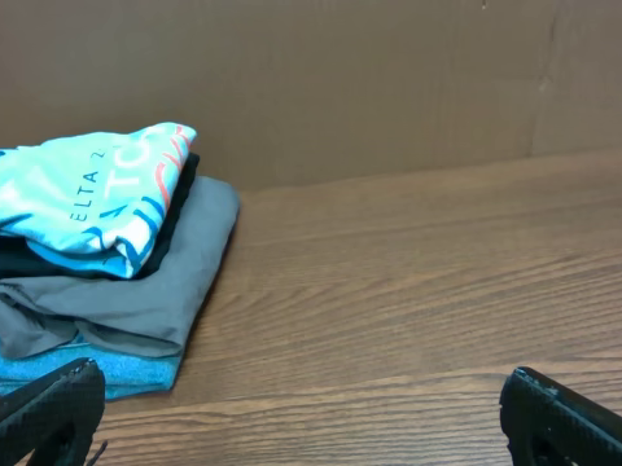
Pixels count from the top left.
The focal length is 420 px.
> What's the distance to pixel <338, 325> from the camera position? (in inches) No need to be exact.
14 in.
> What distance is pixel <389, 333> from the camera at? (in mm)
342 mm.
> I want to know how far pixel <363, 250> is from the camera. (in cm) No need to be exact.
45 cm.
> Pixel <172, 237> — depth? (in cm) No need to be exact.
40 cm.
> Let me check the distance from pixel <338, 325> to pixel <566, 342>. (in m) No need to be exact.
0.17 m.
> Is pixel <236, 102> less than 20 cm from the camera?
Nope.
